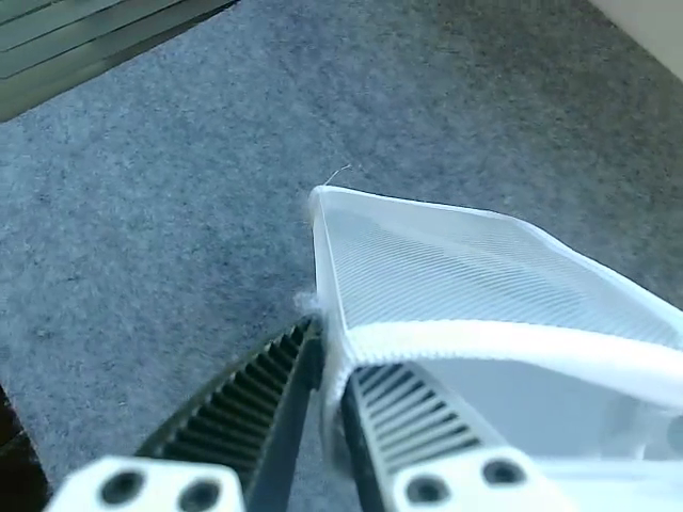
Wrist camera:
1. How far back from the lens is the spot at (412, 50) in inches? Round it. Answer in JSON.
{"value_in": 17}
2. Would the spot at (298, 334) be farther from the viewpoint than the spot at (174, 186)? Answer in JSON.
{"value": false}
3. Which of the spot at (176, 392) and the spot at (350, 136) is at the greater distance from the camera? Answer in JSON.
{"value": "spot at (350, 136)"}
4. Find the depth of the spot at (115, 127). In inches, please. Round it. Answer in JSON.
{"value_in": 16}
